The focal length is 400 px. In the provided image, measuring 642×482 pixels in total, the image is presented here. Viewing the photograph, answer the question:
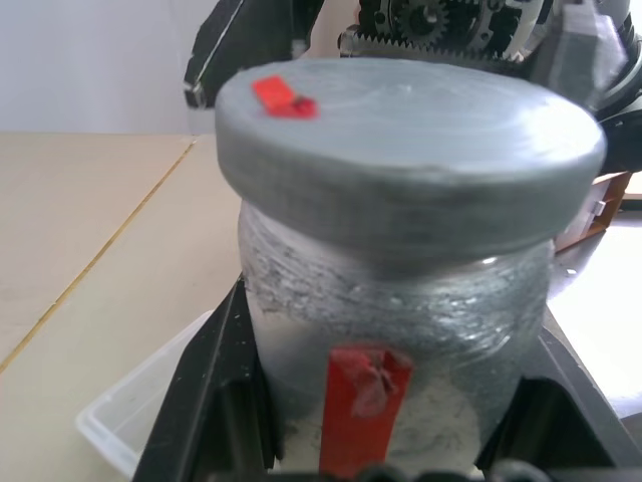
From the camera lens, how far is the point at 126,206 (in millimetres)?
437

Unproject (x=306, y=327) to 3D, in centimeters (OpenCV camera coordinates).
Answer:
(-0.2, 1.2, 5.6)

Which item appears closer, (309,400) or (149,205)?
(309,400)

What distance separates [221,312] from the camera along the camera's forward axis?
7.2 cm

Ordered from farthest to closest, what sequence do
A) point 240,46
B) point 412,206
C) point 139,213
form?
point 139,213
point 240,46
point 412,206

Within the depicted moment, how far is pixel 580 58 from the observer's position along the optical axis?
0.225ft

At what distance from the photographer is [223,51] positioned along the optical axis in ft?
0.261

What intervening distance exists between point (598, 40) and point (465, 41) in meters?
0.049

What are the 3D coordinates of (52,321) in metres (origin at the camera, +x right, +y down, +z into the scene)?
(-0.201, 0.059, 0.292)

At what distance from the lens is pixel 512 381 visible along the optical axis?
60 mm

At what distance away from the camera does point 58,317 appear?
0.296 metres

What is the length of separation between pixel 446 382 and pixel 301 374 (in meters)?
0.021

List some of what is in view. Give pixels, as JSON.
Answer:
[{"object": "jar", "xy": [401, 348]}]

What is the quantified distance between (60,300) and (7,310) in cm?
3.7

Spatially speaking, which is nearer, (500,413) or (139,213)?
(500,413)

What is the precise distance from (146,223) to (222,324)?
379 mm

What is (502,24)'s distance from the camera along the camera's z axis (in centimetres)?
10.6

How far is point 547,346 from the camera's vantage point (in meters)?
0.066
